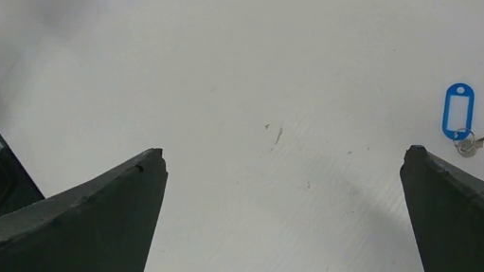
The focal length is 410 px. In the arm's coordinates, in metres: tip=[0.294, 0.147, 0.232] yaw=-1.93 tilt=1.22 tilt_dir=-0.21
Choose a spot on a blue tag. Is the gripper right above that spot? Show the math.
Blue tag: pixel (460, 98)
Spot straight below the gripper: (383, 202)
Offset right in the image ≈ 0.070 m
Offset up in the image ≈ 0.083 m
Image right, in the arm's axes = (cos(yaw), sin(yaw)) = (cos(-1.93), sin(-1.93)) = (-0.352, -0.936)
Image up, in the arm's axes = (-sin(yaw), cos(yaw)) = (0.936, -0.352)
Move = offset right × image right + offset up × image up = 0.070 × (-0.352, -0.936) + 0.083 × (0.936, -0.352) = (0.053, -0.095) m
New position = tip + move = (0.294, 0.147) + (0.053, -0.095) = (0.347, 0.052) m
Length of the move = √(0.053² + (-0.095)²) = 0.109 m
Lined up (within 0.02 m)? 0.109 ≥ 0.02, so no
